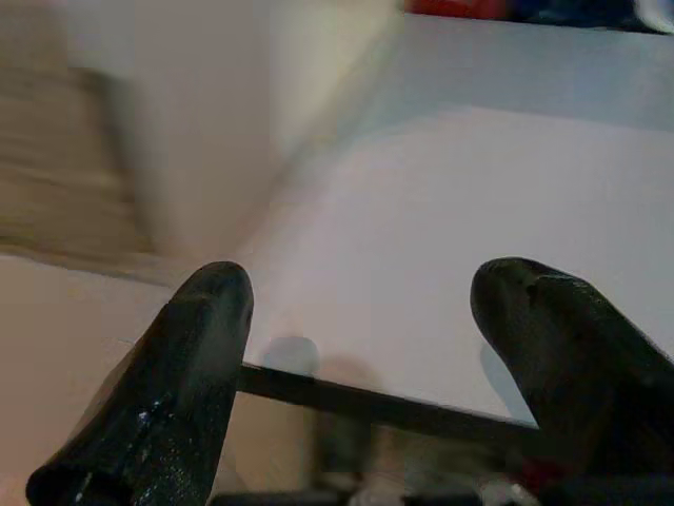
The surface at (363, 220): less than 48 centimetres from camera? Yes
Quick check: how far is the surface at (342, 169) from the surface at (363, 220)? Roughly 56 millimetres
